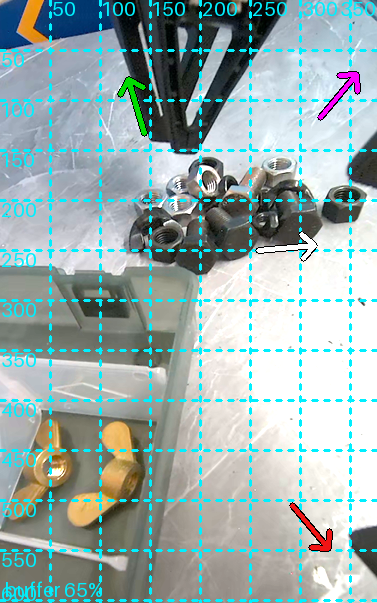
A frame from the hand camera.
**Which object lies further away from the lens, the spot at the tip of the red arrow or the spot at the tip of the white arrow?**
spot at the tip of the white arrow

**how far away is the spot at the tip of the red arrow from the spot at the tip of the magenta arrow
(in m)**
0.440

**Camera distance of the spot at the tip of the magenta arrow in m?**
0.412

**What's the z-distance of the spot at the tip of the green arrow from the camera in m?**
0.471

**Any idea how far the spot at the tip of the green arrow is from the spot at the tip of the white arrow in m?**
0.344

